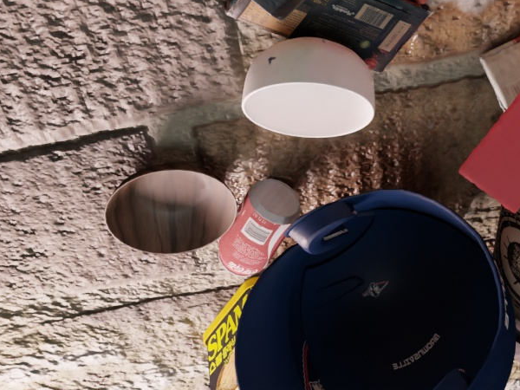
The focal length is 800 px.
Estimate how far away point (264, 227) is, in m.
0.738
